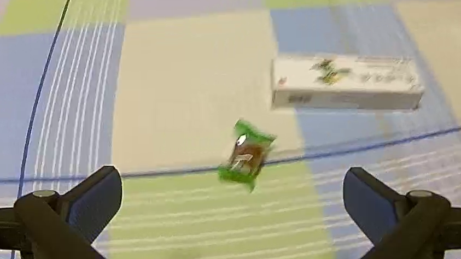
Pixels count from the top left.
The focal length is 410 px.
the box seen at (303, 80), width -> Around 2 inches
What's the distance from my viewpoint to the candy seen at (251, 145)? -> Around 11 inches
